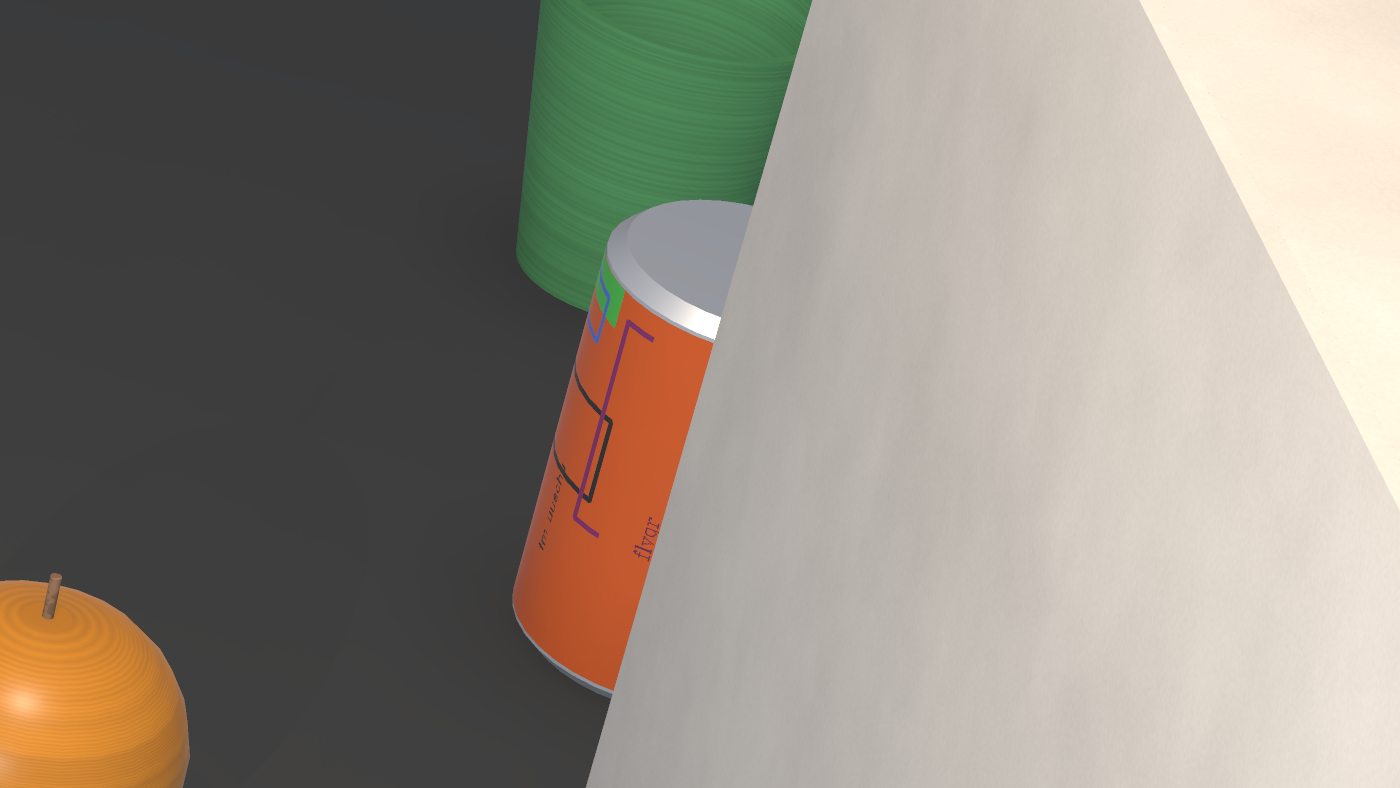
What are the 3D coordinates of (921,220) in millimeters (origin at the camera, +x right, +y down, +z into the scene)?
(41, -32, 794)

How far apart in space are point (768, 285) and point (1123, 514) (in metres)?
0.244

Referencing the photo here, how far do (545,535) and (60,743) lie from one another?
7.79 inches

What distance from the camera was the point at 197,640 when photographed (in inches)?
41.14

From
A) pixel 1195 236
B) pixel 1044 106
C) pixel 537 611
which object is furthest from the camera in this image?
pixel 537 611

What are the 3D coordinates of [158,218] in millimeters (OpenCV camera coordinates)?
(-155, -50, 1230)

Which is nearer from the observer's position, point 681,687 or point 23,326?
point 681,687

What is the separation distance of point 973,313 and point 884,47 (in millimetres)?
100

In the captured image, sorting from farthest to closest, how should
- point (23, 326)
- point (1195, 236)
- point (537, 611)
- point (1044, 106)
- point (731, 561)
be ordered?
point (23, 326), point (537, 611), point (731, 561), point (1044, 106), point (1195, 236)

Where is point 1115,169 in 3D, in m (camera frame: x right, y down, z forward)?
(0.067, -0.036, 0.690)

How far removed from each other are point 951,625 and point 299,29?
0.667m

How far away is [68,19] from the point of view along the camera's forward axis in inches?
52.30

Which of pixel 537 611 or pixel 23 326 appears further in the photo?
pixel 23 326

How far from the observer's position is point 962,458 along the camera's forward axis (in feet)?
2.451

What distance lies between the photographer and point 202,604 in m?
1.059

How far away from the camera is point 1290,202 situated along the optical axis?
636mm

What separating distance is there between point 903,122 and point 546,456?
0.366 meters

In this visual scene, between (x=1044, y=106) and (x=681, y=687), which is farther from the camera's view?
(x=681, y=687)

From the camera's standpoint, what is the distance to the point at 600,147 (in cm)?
121.6

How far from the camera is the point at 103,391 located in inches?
44.77

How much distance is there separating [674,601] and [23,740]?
0.470 ft

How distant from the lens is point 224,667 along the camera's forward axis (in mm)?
1038

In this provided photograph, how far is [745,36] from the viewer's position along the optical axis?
1.269 m
